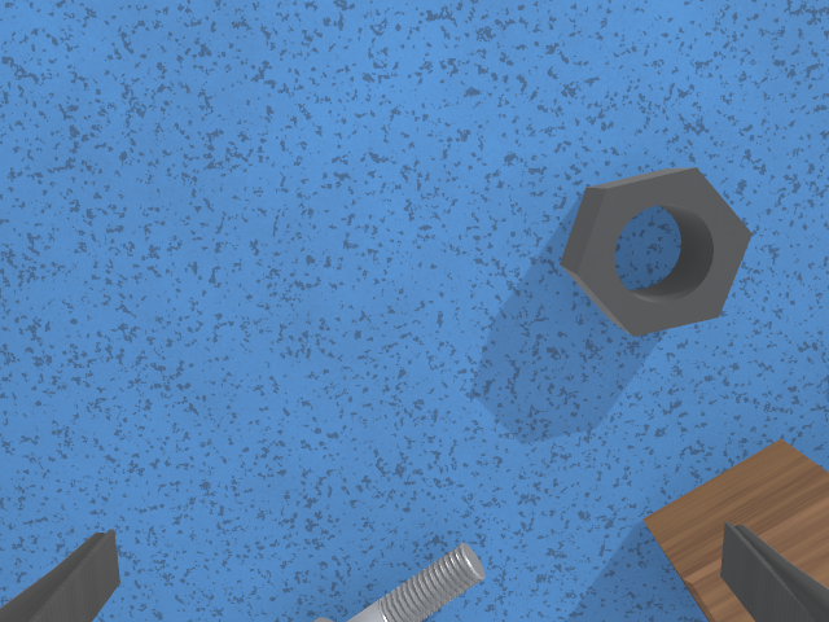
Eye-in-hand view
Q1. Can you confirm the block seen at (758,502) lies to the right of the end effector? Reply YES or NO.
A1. YES

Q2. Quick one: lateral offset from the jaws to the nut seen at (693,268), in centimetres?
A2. right by 6.1 centimetres

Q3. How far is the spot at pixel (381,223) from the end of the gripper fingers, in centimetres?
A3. roughly 7.3 centimetres

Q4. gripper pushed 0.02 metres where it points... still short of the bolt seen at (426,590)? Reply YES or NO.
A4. YES

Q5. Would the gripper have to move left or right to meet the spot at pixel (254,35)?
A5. left

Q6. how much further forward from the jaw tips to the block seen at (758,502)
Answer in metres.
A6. roughly 0.032 metres

